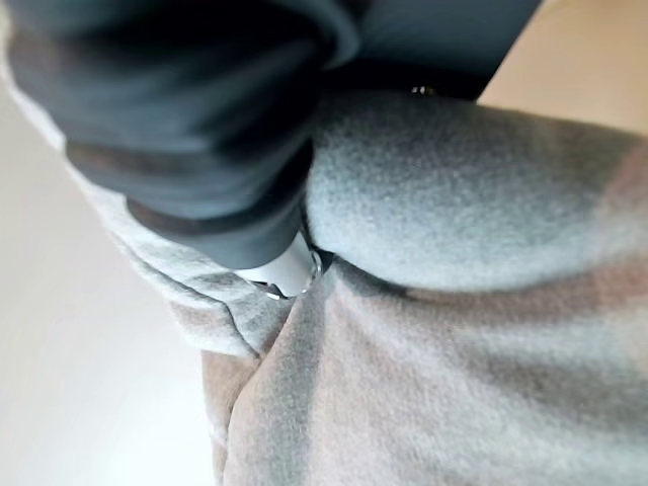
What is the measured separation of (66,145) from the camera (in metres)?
0.060

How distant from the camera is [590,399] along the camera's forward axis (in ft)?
0.303

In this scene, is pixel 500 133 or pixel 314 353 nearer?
pixel 500 133

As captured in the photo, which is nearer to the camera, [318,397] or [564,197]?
[564,197]

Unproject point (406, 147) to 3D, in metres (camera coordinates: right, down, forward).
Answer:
(0.022, -0.026, 0.074)

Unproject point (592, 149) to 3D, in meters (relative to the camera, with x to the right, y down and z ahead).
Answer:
(0.067, -0.026, 0.076)

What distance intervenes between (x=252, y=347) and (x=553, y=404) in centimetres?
9.8

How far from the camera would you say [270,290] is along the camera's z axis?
0.105 m

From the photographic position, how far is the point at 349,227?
0.087 meters

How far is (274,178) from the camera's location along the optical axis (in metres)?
0.070

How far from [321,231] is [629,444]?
10.9 centimetres

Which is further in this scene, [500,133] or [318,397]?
[318,397]

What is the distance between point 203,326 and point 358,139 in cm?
8.7

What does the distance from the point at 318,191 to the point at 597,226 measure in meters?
0.074

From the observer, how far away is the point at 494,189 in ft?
0.242

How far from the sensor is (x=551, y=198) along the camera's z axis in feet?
0.255

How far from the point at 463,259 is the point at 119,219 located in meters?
0.097

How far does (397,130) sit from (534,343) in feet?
0.239

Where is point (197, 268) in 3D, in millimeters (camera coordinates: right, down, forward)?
(-37, 3, 107)

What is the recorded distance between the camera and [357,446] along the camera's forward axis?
0.101 meters

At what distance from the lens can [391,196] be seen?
0.078m
